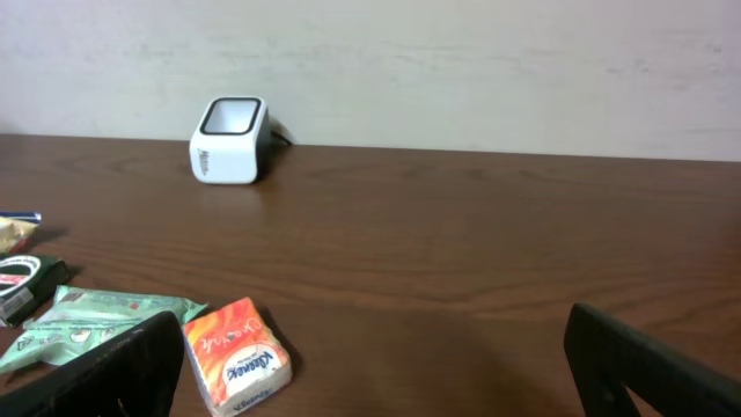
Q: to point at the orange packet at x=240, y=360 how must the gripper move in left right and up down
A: 8.1 cm to the left, then 11.7 cm down
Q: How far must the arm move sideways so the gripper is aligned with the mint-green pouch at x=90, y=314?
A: 20.5 cm to the left
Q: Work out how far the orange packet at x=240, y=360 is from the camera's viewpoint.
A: approx. 23.8 cm
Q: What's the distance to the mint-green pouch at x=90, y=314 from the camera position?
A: approx. 27.5 cm
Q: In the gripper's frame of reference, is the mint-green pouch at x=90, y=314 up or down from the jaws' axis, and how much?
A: 11.5 cm down
